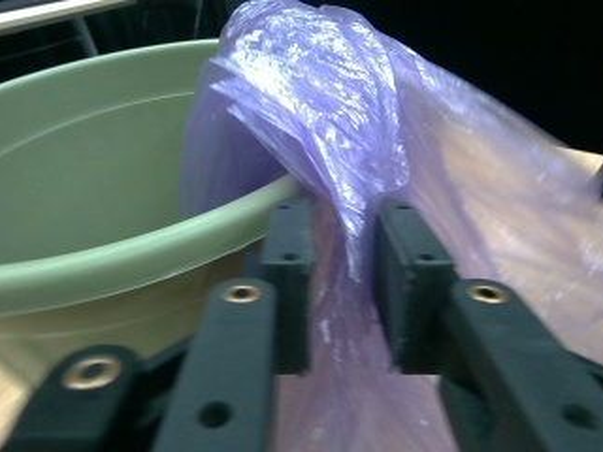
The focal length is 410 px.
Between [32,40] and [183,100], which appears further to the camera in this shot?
[32,40]

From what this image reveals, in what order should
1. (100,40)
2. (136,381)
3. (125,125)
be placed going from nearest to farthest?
(136,381), (125,125), (100,40)

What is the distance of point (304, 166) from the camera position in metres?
0.105

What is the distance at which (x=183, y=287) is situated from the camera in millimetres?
114

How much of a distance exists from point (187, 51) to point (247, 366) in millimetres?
251

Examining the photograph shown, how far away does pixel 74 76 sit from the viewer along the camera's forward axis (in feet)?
0.818

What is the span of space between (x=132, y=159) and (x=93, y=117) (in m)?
0.035

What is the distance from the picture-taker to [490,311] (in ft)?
0.220

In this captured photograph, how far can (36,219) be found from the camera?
0.785 feet

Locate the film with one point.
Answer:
(323,113)

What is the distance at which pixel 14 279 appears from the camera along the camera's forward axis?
0.093 metres

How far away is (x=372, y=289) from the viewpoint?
98mm

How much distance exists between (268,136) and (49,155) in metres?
0.199

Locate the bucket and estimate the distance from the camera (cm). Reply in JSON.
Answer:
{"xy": [49, 189], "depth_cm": 24.8}

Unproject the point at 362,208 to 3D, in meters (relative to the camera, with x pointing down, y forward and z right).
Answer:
(-0.004, 0.102, 0.015)

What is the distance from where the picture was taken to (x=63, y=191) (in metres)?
0.254

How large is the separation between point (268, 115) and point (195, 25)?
2.017m

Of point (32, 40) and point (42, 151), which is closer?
point (42, 151)

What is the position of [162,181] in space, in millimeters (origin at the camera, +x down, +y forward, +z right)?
(-31, 290, -98)
